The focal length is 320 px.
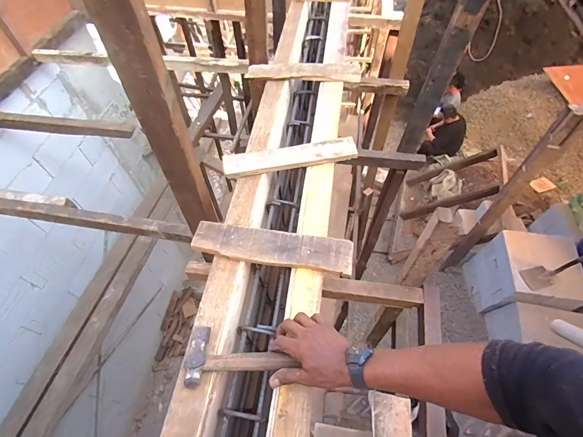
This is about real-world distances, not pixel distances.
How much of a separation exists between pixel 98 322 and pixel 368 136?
86.37 inches

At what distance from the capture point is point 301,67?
3.185ft

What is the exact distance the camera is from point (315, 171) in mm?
787

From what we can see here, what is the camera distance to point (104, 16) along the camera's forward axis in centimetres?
45.9

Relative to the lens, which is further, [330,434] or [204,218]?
[204,218]

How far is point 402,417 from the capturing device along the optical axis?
0.480 m

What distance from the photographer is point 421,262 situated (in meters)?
0.904

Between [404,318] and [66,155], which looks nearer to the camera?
[404,318]

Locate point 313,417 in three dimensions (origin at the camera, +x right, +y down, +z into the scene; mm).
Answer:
(116, 1034, 1659)

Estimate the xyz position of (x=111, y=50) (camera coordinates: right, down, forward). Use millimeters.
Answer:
(-279, -261, 497)

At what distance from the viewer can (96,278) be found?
6.603ft

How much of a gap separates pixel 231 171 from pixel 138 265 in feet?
5.071

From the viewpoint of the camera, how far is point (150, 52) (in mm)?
513

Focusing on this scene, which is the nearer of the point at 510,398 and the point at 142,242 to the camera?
the point at 510,398

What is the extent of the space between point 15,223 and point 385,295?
1.947m

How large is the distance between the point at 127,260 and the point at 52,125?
0.864 metres

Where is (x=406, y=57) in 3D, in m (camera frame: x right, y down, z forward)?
(0.544, -0.762, 1.514)

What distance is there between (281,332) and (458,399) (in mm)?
278

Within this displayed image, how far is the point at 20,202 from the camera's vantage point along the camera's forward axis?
1133mm

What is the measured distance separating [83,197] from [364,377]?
2.356m

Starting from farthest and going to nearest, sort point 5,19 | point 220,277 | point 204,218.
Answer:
point 5,19 → point 204,218 → point 220,277

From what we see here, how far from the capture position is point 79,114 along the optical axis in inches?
81.37

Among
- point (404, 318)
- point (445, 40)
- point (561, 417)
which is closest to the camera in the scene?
point (561, 417)
